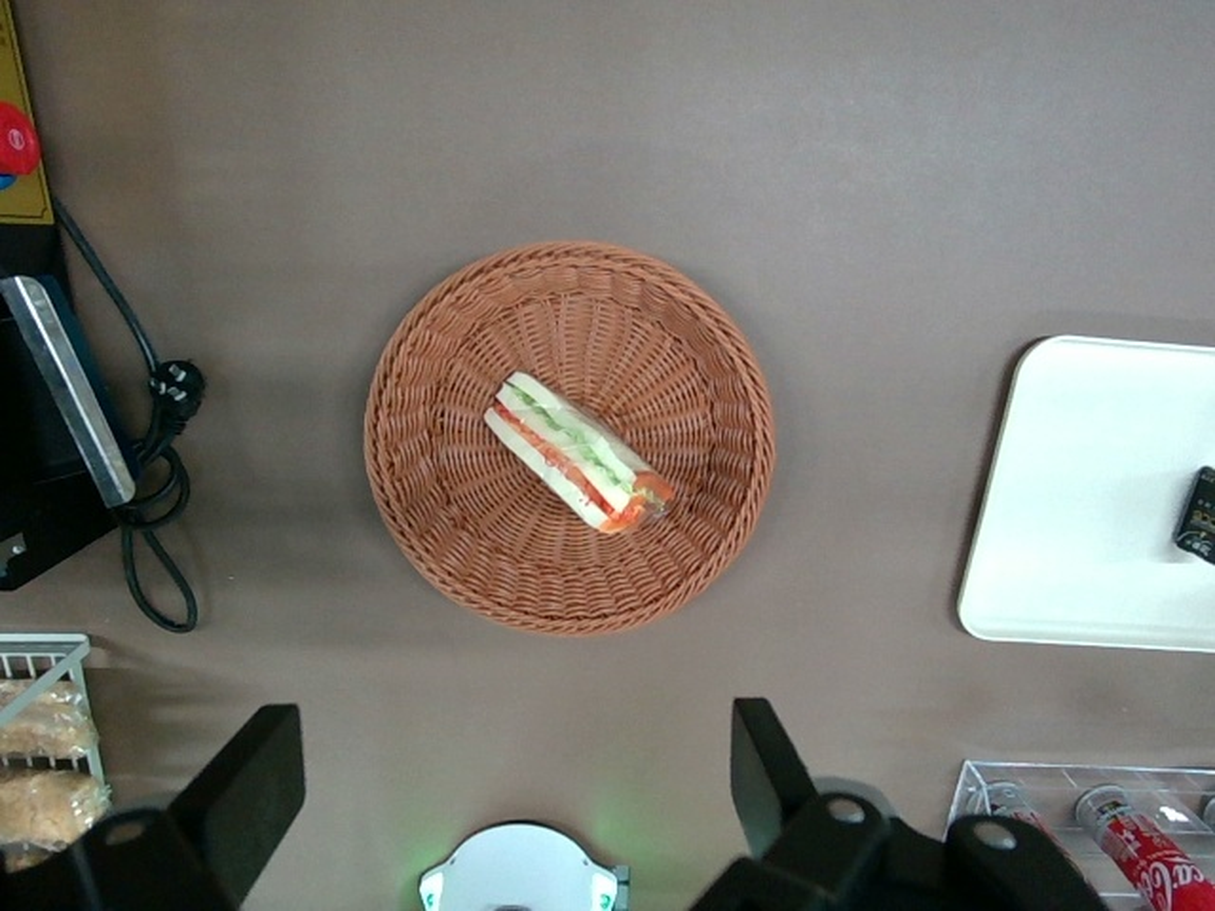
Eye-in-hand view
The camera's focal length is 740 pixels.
From this photo, how wide is the basket? Use inches.
11.5
